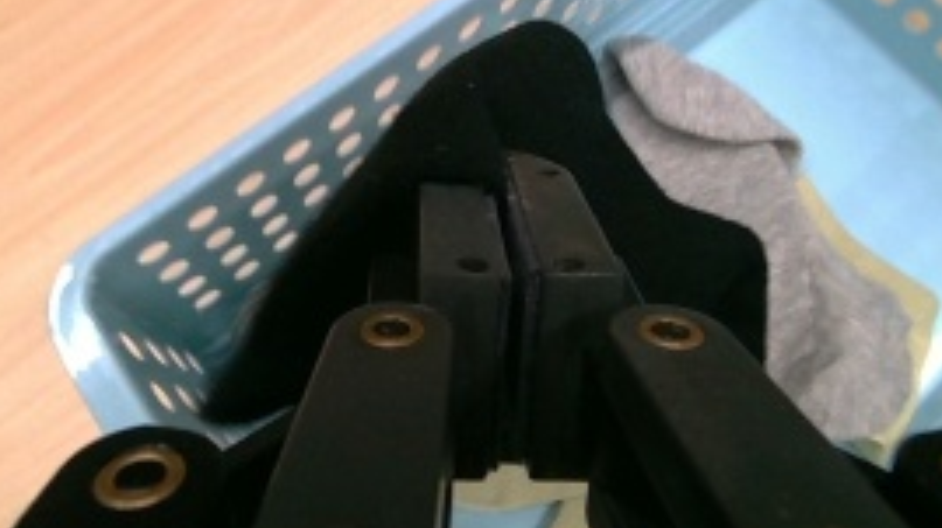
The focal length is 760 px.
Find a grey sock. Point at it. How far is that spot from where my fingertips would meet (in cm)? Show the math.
Where the fingertips would meet: pixel (505, 230), depth ≈ 11.2 cm
Grey sock: pixel (712, 148), depth ≈ 26.4 cm
Forward = object depth - fingertip depth = 26.4 - 11.2 = 15.2 cm
Right of the fingertips ≈ 8.6 cm
Down from the fingertips ≈ -2.6 cm
Total distance = √(forward² + right² + down²) = √(15.2² + 8.6² + (-2.6)²) = 17.7 cm
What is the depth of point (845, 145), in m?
0.279
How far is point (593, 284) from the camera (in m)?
0.085
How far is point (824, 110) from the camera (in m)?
0.283
